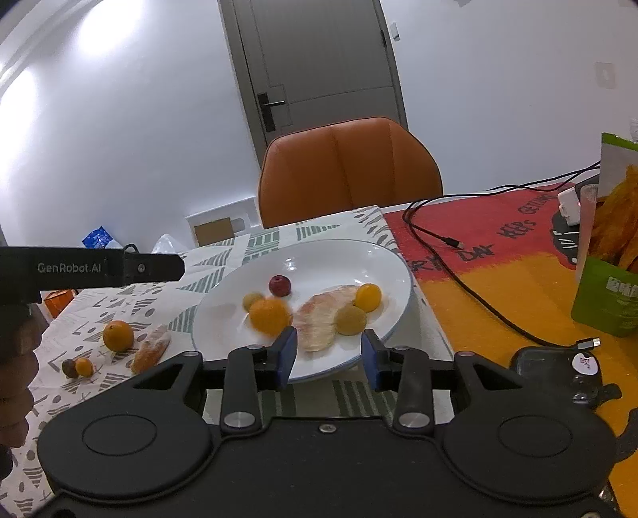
the red fruit at (279,286) distance from lens (centimetres) = 31.6
the red-and-orange mat at (473,326) z distance from camera (centimetres) = 23.2
the peeled segment at (325,319) range from camera (centimetres) = 25.3
distance between the red-and-orange mat at (473,326) and the red fruit at (279,286) (centimetres) = 19.9
farther object (point (284,99) | point (438,101)) = point (284,99)
